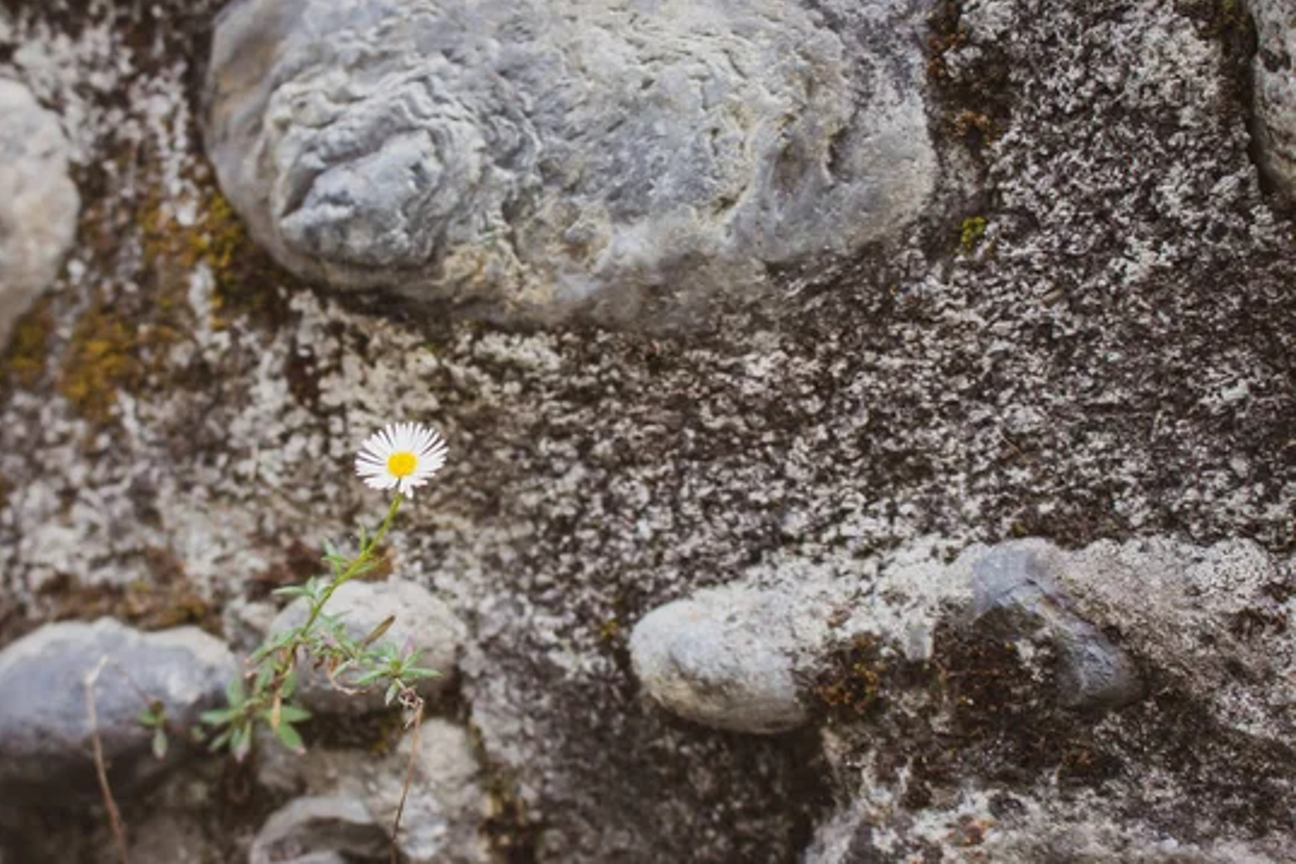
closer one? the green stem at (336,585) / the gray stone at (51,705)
The green stem.
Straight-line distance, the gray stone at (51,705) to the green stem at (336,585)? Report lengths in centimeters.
9.0 cm.
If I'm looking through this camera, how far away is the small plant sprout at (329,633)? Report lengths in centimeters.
32.5 cm.
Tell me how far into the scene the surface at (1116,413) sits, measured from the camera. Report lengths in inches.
12.0 in.
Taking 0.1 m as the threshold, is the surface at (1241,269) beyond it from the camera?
Yes.
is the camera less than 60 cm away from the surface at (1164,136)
Yes.
